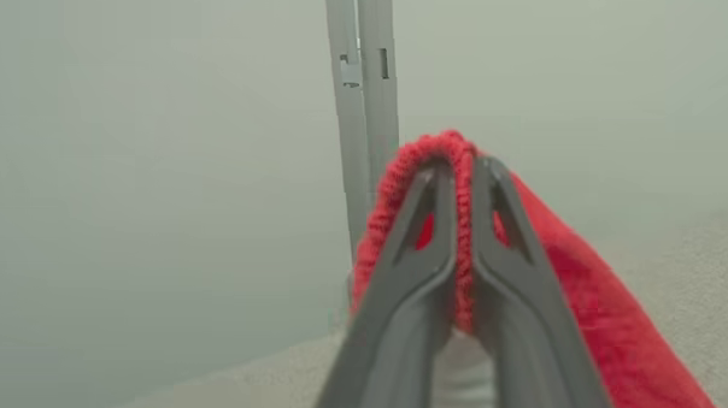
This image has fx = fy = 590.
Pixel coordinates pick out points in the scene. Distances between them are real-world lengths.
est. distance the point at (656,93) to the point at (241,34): 61 centimeters
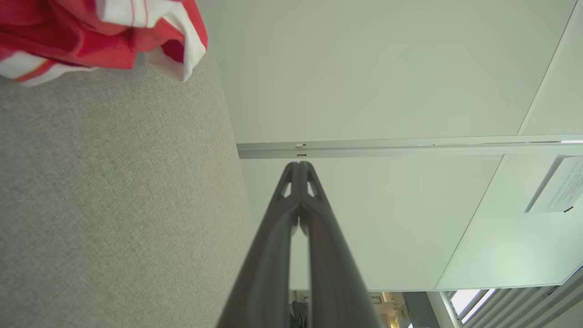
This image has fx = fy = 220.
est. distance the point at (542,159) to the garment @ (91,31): 124 centimeters
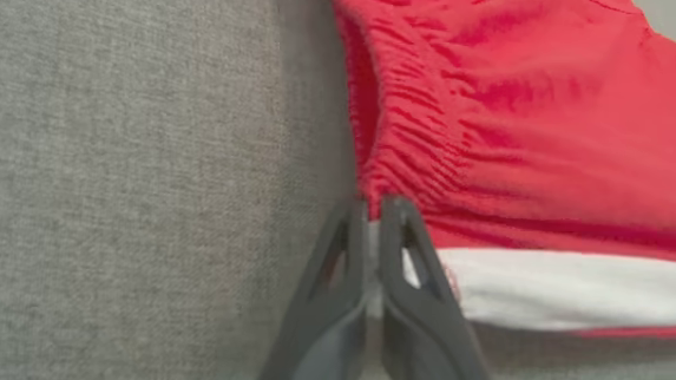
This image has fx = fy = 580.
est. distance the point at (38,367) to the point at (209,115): 7 centimeters
